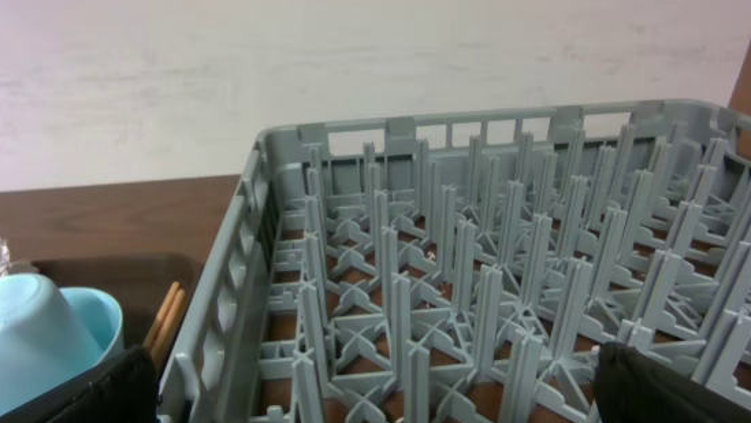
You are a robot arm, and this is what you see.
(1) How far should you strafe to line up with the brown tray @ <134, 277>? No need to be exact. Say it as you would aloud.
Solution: twenty-two centimetres to the left
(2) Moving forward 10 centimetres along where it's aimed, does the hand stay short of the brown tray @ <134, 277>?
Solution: yes
